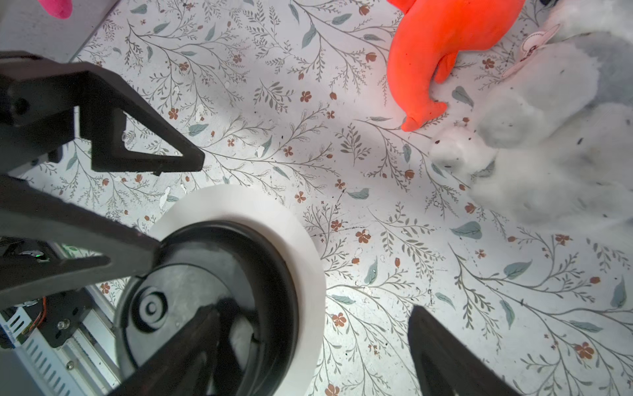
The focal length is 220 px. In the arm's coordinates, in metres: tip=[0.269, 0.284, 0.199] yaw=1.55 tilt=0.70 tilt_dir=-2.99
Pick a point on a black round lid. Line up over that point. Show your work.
Black round lid: pixel (221, 266)
Where the gripper would land: (321, 307)
Offset right in the image ≈ -0.040 m
Offset up in the image ≈ 0.020 m
Image right, in the arm's axes = (cos(yaw), sin(yaw)) = (cos(1.55), sin(1.55)) = (0.021, 1.000)
Image up, in the arm's axes = (-sin(yaw), cos(yaw)) = (-1.000, 0.021)
Move = offset right * image right + offset up * image up = -0.040 * (0.021, 1.000) + 0.020 * (-1.000, 0.021) = (-0.021, -0.040) m
Target = tip + move = (0.269, 0.284) + (-0.021, -0.040) = (0.248, 0.244) m
Length of the move = sqrt((-0.021)^2 + (-0.040)^2) = 0.045 m
Lined up to begin with (within 0.02 m)? 0.045 >= 0.02, so no
